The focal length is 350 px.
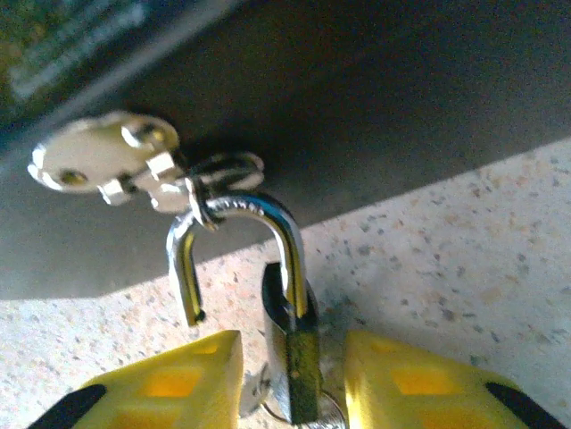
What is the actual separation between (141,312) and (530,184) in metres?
0.14

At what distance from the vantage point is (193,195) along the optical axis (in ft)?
0.20

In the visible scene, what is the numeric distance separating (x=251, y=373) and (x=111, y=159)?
9.2cm

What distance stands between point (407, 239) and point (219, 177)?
0.210 feet

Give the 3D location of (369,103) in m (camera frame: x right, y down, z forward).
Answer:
(0.013, -0.019, 0.057)

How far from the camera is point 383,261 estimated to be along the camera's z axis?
10.4 cm

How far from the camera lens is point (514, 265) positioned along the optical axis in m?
0.09

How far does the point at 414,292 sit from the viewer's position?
9.9 centimetres

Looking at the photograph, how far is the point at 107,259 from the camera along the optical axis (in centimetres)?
10.5

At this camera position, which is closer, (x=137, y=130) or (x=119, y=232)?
(x=137, y=130)

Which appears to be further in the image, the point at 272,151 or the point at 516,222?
the point at 516,222

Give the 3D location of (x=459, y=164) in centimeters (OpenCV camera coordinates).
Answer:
(4.5, -1.4, 9.0)

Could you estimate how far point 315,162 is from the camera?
0.238ft

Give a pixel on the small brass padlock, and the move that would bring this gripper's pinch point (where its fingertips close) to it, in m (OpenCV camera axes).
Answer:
[299,357], offset (0.002, -0.002, -0.011)

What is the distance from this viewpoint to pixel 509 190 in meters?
0.09

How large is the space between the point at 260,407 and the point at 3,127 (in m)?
0.10

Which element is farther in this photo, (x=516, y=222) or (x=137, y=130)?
(x=516, y=222)

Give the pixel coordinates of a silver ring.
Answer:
(227, 170)

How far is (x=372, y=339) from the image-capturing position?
83 mm
